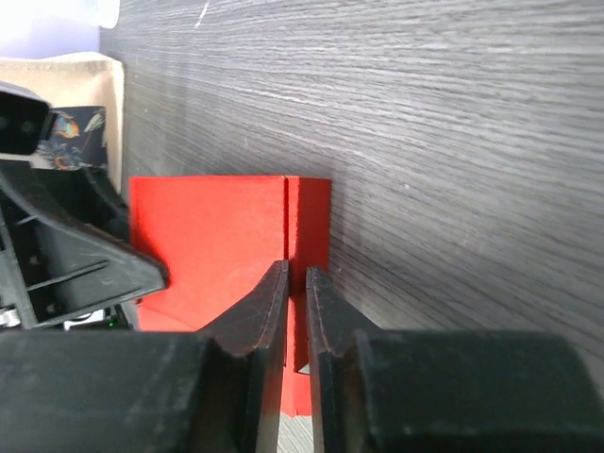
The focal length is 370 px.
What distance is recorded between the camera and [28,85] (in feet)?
1.309

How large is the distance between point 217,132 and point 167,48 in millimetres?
133

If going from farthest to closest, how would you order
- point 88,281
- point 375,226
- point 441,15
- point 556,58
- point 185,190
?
point 88,281 → point 185,190 → point 375,226 → point 441,15 → point 556,58

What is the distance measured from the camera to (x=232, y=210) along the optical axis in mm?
167

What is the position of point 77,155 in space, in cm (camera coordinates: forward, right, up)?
(43.9, -27.0, 8.5)

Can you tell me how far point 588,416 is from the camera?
1.19 inches

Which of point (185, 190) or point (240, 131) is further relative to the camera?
point (240, 131)

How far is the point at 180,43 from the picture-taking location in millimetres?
297

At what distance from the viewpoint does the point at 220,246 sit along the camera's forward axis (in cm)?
17.4

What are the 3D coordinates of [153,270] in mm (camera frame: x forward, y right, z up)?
(199, -81, -24)

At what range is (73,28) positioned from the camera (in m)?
0.554

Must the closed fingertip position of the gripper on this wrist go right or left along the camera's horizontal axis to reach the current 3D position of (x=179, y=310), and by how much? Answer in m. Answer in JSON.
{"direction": "left", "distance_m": 0.064}

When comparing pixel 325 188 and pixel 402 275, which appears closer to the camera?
pixel 402 275

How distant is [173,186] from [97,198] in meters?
0.098

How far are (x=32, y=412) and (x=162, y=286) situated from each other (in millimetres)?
180

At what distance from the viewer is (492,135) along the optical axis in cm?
10.5

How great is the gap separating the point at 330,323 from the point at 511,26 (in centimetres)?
9.3

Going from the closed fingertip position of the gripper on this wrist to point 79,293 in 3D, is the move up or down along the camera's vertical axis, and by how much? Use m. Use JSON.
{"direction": "down", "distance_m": 0.021}

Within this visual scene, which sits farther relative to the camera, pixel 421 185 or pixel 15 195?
pixel 15 195

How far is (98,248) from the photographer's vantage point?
0.204 metres

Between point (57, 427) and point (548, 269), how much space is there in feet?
0.351

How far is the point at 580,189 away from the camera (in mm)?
89

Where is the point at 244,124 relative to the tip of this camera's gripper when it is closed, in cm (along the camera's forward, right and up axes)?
(7.0, -3.2, 7.8)

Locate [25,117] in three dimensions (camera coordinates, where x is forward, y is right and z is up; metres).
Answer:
(0.245, -0.186, 0.073)

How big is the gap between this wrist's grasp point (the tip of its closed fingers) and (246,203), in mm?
37

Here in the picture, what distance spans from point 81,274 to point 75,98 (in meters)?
0.318

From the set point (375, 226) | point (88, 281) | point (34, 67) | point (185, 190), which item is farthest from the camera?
point (34, 67)
